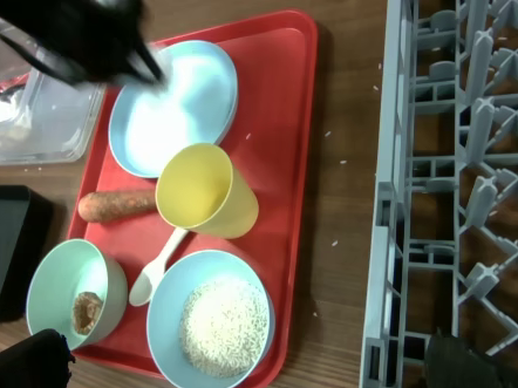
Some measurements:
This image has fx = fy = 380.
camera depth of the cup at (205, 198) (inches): 14.6
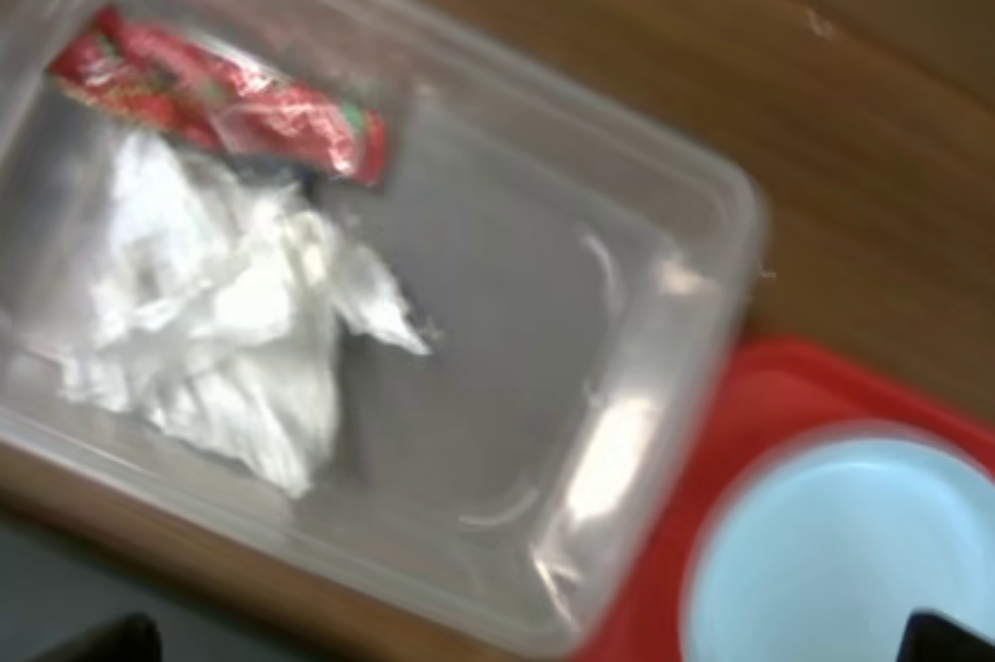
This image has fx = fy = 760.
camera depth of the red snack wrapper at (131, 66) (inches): 12.6
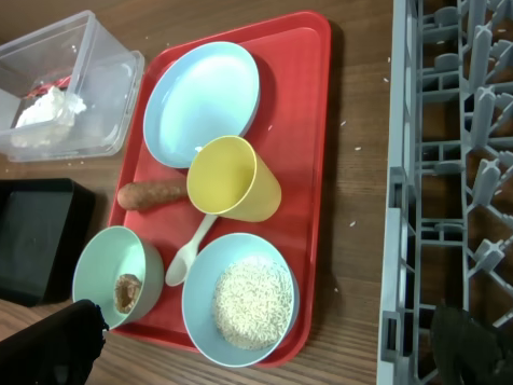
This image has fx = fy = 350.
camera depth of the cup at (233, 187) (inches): 14.7
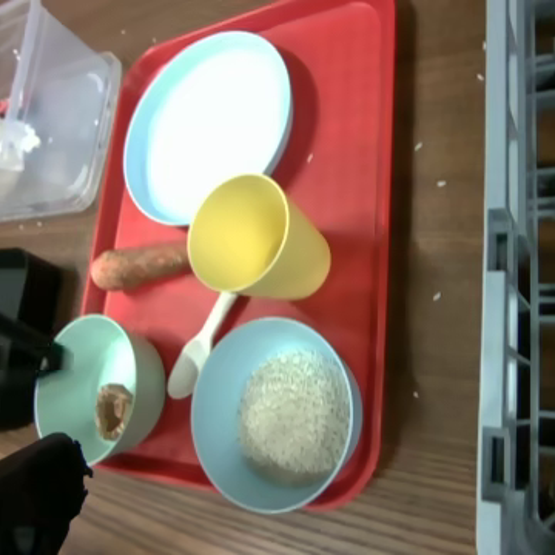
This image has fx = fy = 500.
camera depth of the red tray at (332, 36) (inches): 16.5
